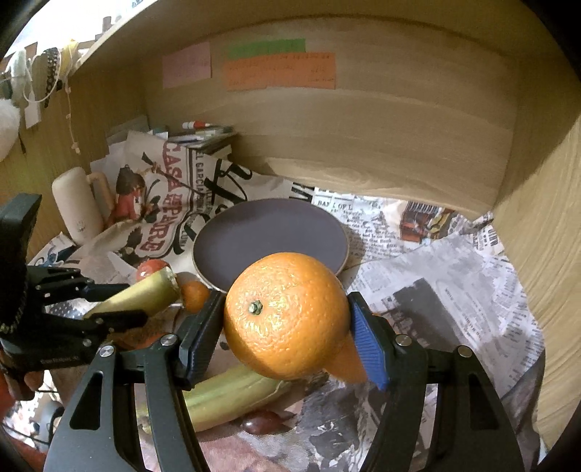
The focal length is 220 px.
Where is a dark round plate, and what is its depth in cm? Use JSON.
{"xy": [253, 230], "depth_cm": 31.5}
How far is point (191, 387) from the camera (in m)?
0.061
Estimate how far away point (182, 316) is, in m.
0.208
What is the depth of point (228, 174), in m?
0.360
